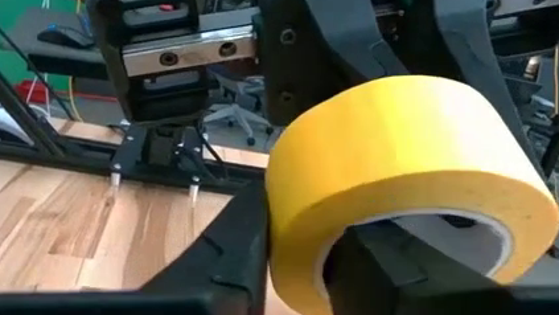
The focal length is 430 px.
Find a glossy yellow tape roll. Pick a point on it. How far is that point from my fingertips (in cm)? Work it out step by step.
Where the fingertips would meet: pixel (298, 196), depth ≈ 10.9 cm
Glossy yellow tape roll: pixel (402, 150), depth ≈ 7.5 cm
Ahead = object depth − fingertip depth = 7.5 − 10.9 = -3.4 cm
Right of the fingertips ≈ 1.5 cm
Down from the fingertips ≈ -1.4 cm
Straight-line distance = √(ahead² + right² + down²) = √((-3.4)² + 1.5² + (-1.4)²) = 4.0 cm
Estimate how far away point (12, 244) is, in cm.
42.0
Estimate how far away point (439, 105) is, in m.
0.082
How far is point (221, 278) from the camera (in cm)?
6.1
